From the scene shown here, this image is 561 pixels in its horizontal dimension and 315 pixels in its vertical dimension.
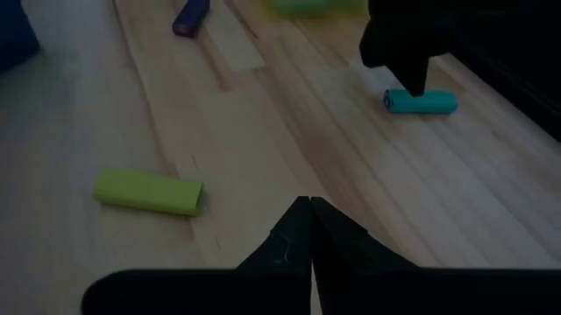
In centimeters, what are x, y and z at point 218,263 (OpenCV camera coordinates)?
(-4.5, 7.2, 19.6)

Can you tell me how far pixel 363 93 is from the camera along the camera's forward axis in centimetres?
31.7

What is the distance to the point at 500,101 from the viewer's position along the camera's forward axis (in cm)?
33.7

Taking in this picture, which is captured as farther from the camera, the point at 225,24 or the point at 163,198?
the point at 225,24

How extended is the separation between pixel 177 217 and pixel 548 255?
296 millimetres

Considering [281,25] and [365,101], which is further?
[281,25]

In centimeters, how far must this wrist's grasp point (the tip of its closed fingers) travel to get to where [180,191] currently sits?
13.2

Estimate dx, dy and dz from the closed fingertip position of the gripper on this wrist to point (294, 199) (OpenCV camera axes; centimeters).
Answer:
(-0.2, 1.4, 12.3)

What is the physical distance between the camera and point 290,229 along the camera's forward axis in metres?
0.075

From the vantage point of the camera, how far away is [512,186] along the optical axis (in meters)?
0.265

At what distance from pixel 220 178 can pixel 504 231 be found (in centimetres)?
24.2

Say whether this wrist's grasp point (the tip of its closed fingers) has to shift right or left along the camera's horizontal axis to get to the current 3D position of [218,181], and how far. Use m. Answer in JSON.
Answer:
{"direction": "left", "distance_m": 0.063}

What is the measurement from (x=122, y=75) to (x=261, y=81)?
14.3cm

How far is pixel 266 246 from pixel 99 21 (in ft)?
1.292

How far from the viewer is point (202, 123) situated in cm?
26.5

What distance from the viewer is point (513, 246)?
0.230 m

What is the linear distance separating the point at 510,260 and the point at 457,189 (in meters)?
0.066

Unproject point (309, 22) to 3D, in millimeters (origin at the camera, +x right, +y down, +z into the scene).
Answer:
(37, -189, 388)

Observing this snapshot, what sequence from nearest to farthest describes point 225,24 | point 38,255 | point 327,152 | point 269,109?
point 38,255 → point 327,152 → point 269,109 → point 225,24

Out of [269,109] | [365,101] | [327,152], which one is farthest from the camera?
[365,101]

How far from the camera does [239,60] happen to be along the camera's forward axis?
325 mm

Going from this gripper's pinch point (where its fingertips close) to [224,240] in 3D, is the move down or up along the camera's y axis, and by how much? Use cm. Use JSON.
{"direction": "down", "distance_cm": 4.0}

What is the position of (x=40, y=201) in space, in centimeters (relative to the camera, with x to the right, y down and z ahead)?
(-17.8, 3.1, 20.7)

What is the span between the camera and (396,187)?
0.250m

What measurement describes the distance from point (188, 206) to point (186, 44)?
21.6 centimetres

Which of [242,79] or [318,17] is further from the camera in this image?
[318,17]

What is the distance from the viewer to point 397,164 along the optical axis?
26.4cm
